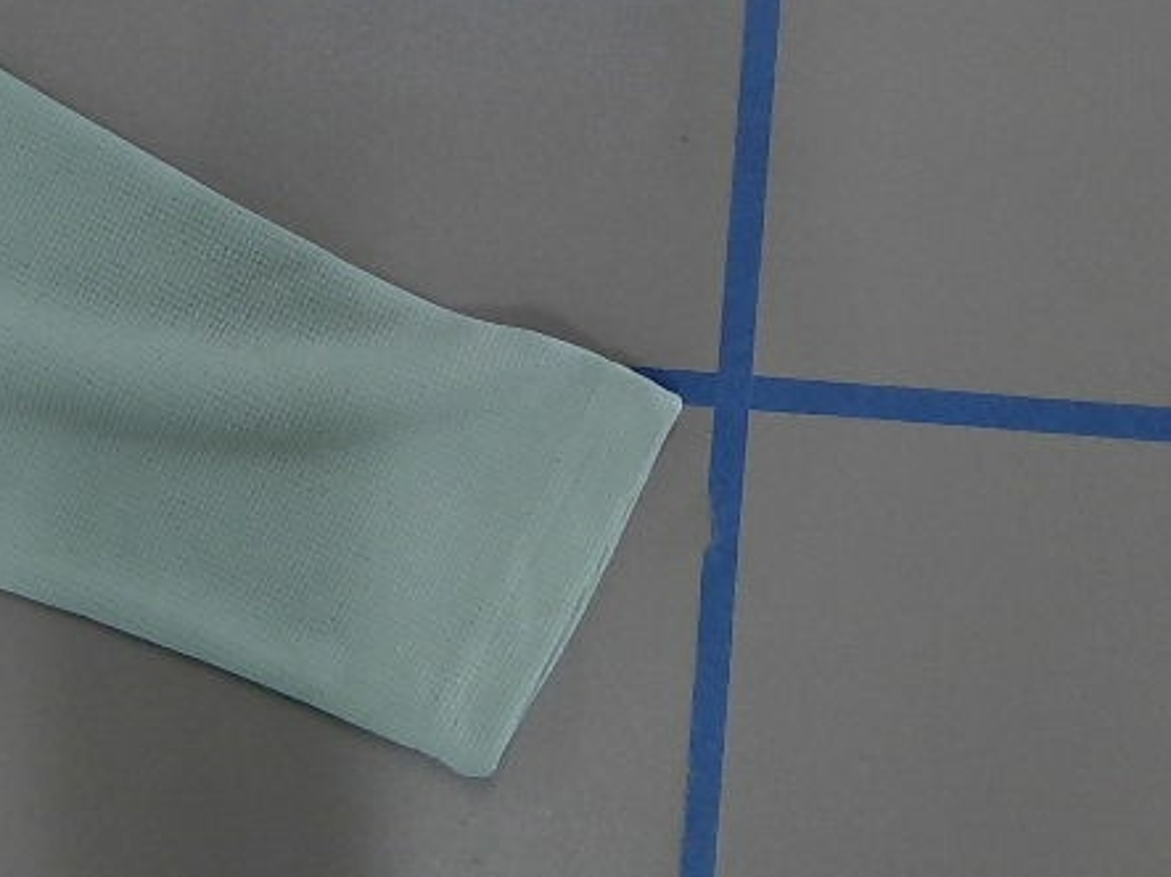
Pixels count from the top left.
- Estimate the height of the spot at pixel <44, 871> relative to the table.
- 0.0 in.
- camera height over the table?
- 13.9 in.
